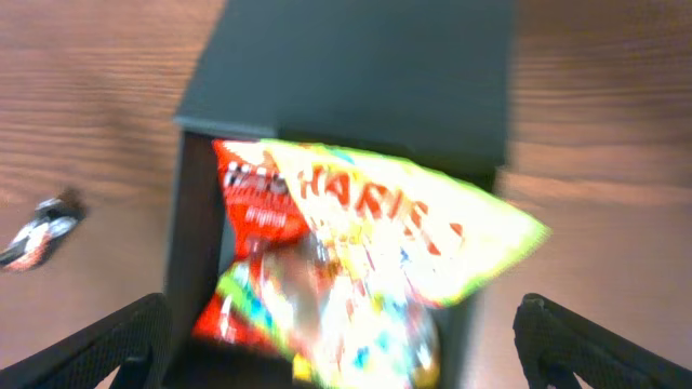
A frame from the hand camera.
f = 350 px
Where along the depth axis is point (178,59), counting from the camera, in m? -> 0.298 metres
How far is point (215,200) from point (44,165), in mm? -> 186 millimetres
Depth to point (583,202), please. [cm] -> 26.1 centimetres
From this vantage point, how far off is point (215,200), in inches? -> 10.8 inches
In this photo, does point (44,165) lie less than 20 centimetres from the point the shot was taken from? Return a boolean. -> false
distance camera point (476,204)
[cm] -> 16.1 centimetres
